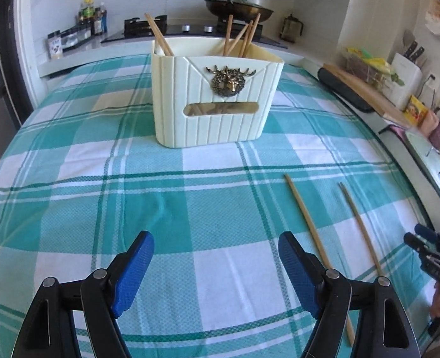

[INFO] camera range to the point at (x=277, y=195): 224 millimeters.
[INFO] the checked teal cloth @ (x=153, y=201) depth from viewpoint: 197 millimeters.
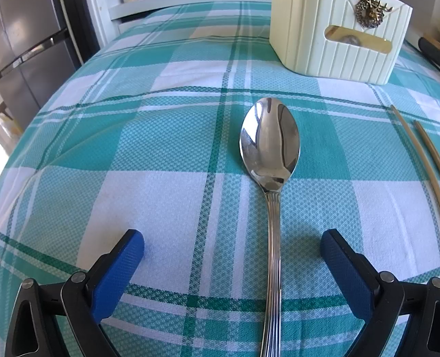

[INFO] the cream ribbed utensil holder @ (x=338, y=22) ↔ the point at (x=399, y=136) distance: 128 millimeters.
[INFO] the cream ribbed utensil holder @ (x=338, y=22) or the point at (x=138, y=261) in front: The point at (x=138, y=261).
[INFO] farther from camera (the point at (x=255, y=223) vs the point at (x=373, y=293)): The point at (x=255, y=223).
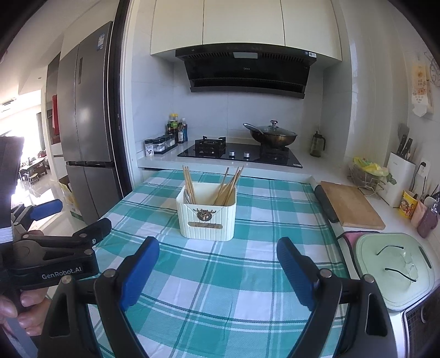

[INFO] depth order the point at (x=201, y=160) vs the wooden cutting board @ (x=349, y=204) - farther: The point at (x=201, y=160).
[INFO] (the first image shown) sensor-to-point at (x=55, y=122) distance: 263 millimeters.
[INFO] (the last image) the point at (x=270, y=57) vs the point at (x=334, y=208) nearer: The point at (x=334, y=208).
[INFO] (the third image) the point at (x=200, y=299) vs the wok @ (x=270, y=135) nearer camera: The point at (x=200, y=299).
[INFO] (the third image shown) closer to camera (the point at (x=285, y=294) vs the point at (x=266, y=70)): The point at (x=285, y=294).
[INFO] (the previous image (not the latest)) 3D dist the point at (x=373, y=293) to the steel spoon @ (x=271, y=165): 93 millimeters.
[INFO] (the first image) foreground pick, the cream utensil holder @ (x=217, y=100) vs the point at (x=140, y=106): The cream utensil holder @ (x=217, y=100).
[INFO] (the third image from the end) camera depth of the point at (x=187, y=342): 115 millimeters.
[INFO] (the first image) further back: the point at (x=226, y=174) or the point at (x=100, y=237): The point at (x=226, y=174).
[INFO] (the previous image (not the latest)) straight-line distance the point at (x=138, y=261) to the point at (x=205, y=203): 51 millimeters.
